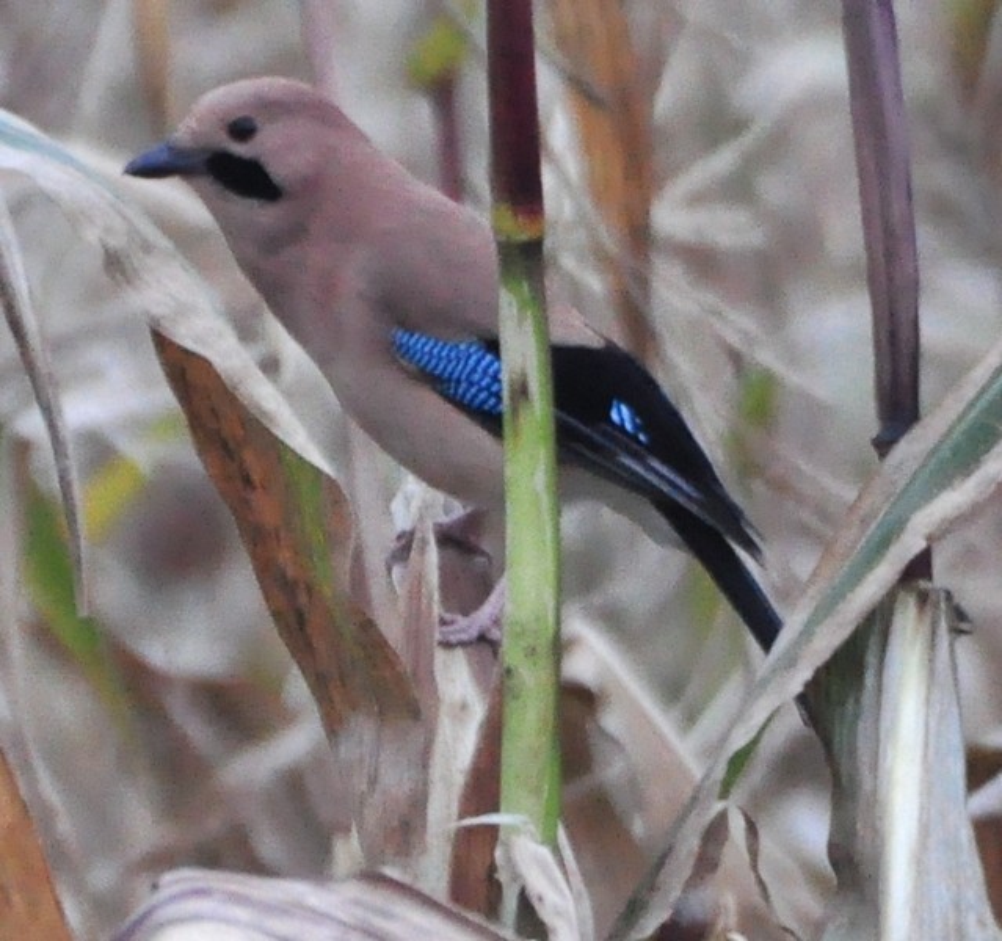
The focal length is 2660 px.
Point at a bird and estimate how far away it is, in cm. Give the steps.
Location: (439, 331)
Endpoints: (190, 115), (778, 623)
Span in pixels = √((778 − 190)² + (623 − 115)²) = 777 px
Physical span ≈ 29.0 cm
Distance from the camera = focal length × physical span / span in pixels = 2660 × 29.0 / 777 = 99.3 cm
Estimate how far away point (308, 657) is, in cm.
72.6
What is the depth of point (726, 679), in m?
1.06
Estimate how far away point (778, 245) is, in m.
1.17
